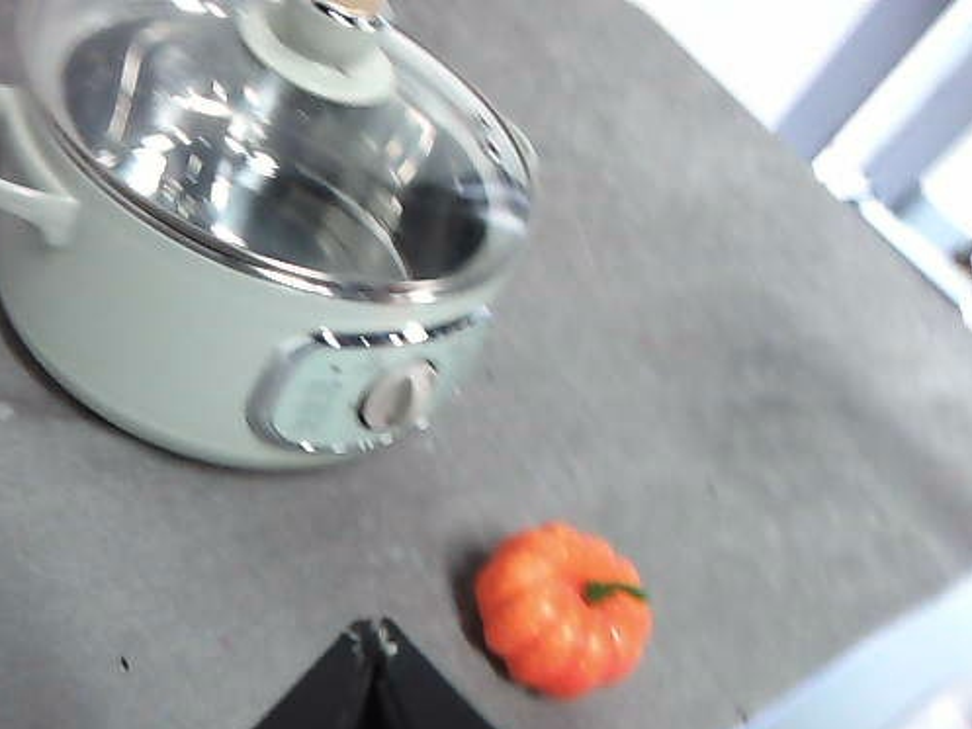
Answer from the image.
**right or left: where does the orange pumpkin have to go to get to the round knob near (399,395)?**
left

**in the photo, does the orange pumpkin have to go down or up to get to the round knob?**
up

